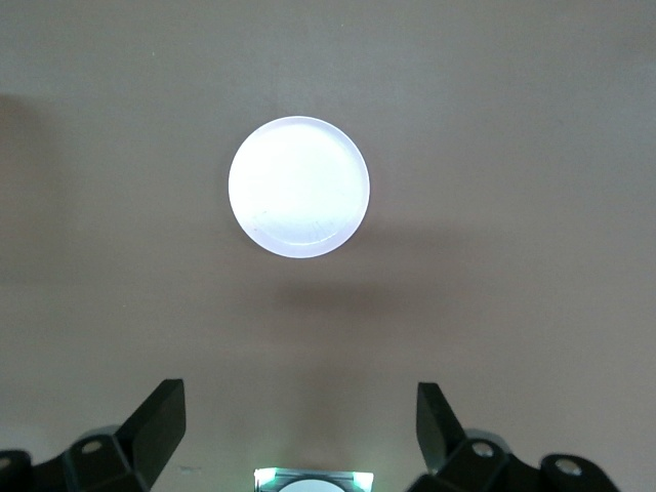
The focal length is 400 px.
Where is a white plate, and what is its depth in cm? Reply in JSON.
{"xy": [299, 176], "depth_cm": 52.7}
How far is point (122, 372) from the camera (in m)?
0.609
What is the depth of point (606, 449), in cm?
62.9
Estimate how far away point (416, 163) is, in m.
0.527
